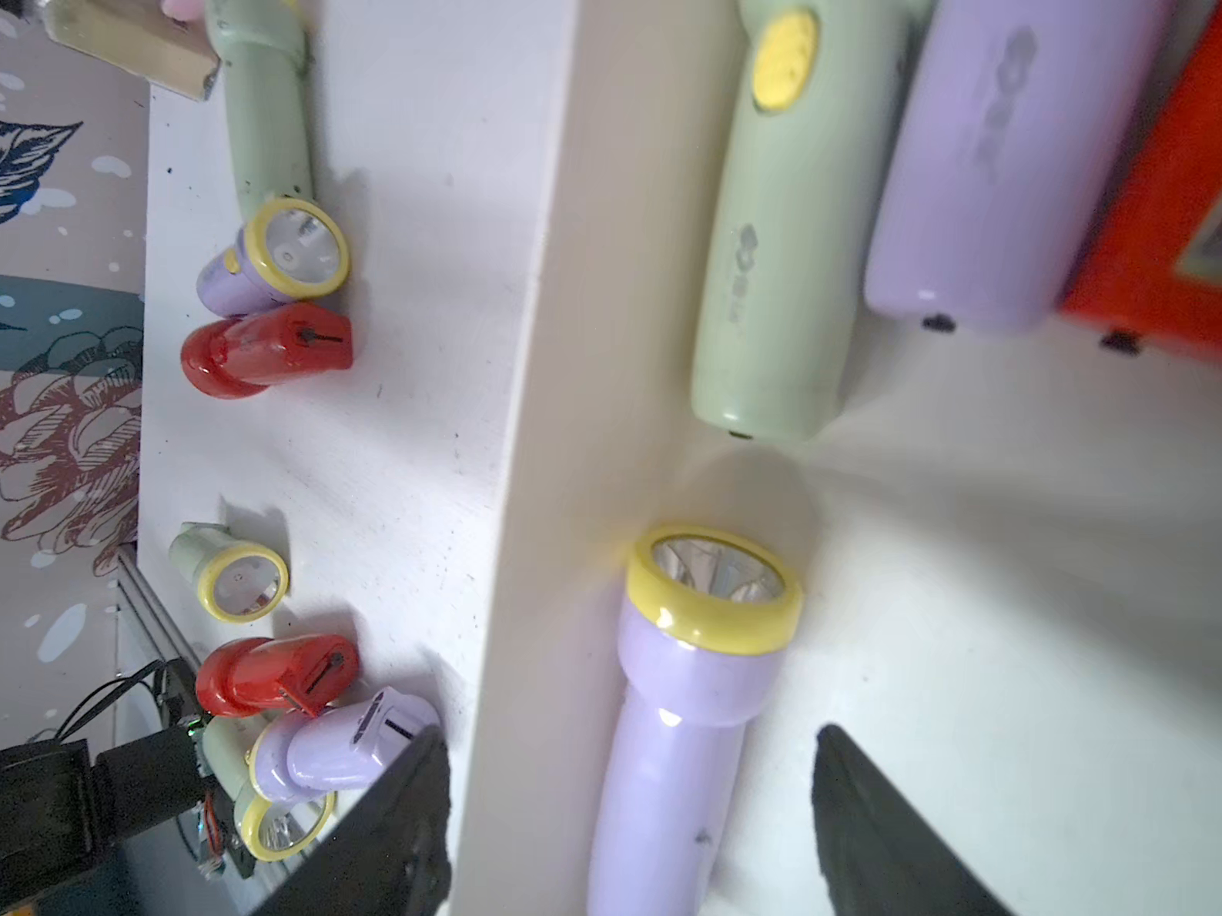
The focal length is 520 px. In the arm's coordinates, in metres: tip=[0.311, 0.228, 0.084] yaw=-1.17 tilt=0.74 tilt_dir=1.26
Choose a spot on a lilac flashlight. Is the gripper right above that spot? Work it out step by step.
Lilac flashlight: at (664, 721)
Going straight down, the gripper lands at: (714, 687)
Gap right in the image ≈ -0.017 m
Gap up in the image ≈ -0.014 m
Image right, in the arm's axes = (cos(yaw), sin(yaw)) = (cos(-1.17), sin(-1.17)) = (0.390, -0.921)
Image up, in the arm's axes = (-sin(yaw), cos(yaw)) = (0.921, 0.390)
Move = gap right · image right + gap up · image up = -0.017 · (0.390, -0.921) + (-0.014) · (0.921, 0.390) = (-0.020, 0.010) m
New position = tip + move = (0.311, 0.228) + (-0.020, 0.010) = (0.291, 0.238) m
Distance to move = √((-0.020)² + 0.010²) = 0.022 m
Lined up (within 0.02 m)? 0.022 ≥ 0.02, so no
